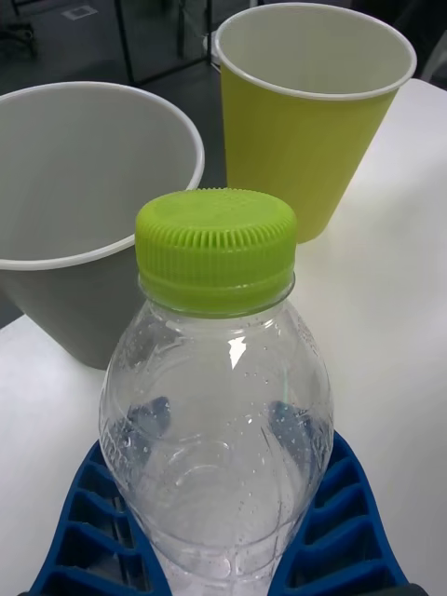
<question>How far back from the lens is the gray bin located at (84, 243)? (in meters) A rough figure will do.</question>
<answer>0.45 meters</answer>
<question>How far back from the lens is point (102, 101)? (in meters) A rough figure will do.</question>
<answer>0.33 meters</answer>
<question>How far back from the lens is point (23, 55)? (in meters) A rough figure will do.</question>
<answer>2.17 meters</answer>
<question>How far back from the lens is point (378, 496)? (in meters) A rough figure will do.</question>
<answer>0.36 meters</answer>
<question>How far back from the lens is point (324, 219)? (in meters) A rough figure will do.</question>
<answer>0.50 meters</answer>
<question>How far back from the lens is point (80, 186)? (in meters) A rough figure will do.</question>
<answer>0.39 meters</answer>
